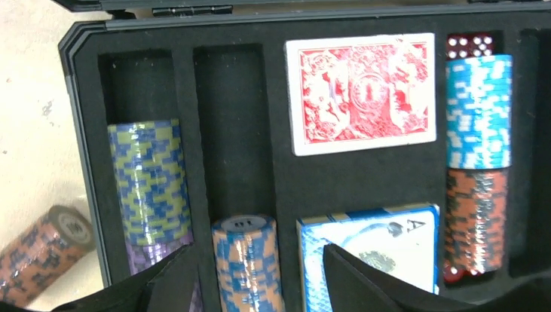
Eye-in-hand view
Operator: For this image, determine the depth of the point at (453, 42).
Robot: 0.214 meters
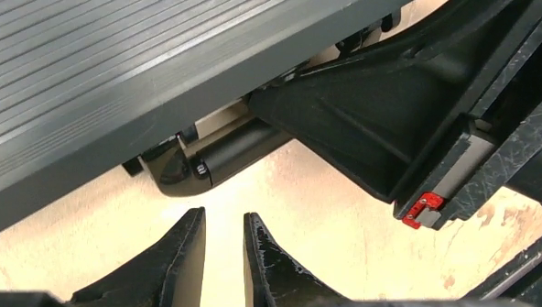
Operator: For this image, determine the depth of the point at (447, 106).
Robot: 0.150 meters
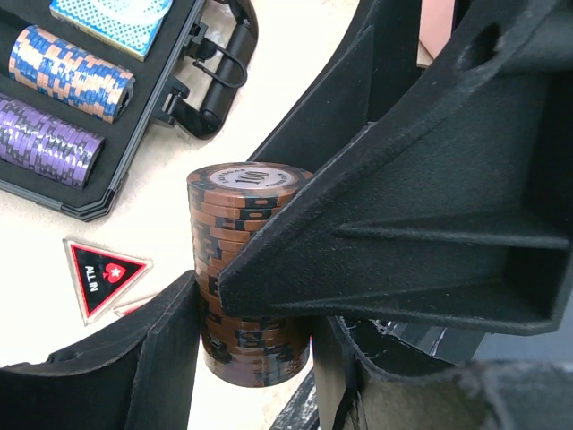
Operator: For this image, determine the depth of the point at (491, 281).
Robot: 0.097 meters
